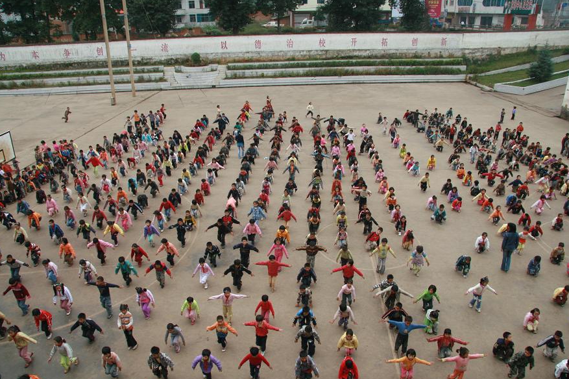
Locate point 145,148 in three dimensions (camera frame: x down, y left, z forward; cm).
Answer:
(-201, 680, 2120)

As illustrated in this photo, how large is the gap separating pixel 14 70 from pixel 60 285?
39925mm

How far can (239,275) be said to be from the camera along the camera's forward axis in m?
10.7

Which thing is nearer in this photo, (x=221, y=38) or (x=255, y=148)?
(x=255, y=148)

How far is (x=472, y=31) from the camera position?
4523cm

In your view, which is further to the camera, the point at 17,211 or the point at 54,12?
the point at 54,12

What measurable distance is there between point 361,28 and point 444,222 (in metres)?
38.7

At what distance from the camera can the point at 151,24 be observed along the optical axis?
46.5 metres

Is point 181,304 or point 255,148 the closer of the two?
point 181,304

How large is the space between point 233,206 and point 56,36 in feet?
159

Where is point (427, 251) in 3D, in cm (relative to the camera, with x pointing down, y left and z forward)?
(185, -427, 1299)

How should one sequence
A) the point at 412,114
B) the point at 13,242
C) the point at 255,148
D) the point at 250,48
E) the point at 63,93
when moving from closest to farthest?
the point at 13,242 → the point at 255,148 → the point at 412,114 → the point at 63,93 → the point at 250,48

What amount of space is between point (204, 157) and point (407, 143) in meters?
10.8

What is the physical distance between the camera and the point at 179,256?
41.4 ft

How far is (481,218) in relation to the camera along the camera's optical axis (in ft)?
49.3

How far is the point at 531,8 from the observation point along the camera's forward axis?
52.5 metres

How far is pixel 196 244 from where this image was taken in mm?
13323

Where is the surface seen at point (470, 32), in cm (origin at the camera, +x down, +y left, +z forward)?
(-1570, -1866, 4342)

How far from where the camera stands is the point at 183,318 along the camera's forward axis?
33.1 ft

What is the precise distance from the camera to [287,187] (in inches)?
614

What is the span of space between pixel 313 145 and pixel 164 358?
1606 cm

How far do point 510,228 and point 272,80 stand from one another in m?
30.2

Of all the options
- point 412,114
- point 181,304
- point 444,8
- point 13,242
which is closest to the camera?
point 181,304
